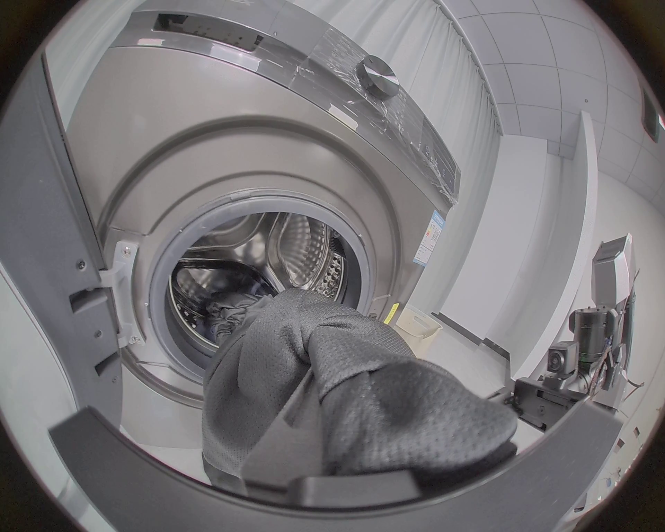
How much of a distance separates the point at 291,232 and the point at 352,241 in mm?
319

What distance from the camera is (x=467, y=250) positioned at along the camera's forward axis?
195.4 cm

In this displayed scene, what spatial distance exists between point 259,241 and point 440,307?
2473mm

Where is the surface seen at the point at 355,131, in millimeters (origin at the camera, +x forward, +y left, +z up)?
(169, -26, 149)

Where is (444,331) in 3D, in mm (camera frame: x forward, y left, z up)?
(1795, -1312, -768)

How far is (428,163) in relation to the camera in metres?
0.23

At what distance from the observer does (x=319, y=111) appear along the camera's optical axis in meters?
0.14

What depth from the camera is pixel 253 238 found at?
437 millimetres

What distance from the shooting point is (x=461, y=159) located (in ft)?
3.88

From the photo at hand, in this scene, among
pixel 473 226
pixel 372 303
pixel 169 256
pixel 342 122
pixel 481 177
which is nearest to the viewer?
pixel 169 256

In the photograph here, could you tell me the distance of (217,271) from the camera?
443mm

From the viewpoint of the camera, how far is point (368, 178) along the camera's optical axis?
211 millimetres

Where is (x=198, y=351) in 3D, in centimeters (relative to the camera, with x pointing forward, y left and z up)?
(23.5, 21.7, -14.2)

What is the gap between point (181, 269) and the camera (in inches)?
15.28

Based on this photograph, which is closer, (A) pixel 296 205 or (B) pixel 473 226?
(A) pixel 296 205

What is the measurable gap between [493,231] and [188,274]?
9.094ft

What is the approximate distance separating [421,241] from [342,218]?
0.611 ft

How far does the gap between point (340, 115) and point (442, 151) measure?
0.22 m

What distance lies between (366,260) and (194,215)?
0.22 m

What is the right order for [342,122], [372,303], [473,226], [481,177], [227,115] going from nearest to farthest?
1. [227,115]
2. [342,122]
3. [372,303]
4. [481,177]
5. [473,226]

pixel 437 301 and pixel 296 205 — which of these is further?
pixel 437 301

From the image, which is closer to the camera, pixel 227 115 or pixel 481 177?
pixel 227 115

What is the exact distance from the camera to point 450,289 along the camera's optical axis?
209.7cm
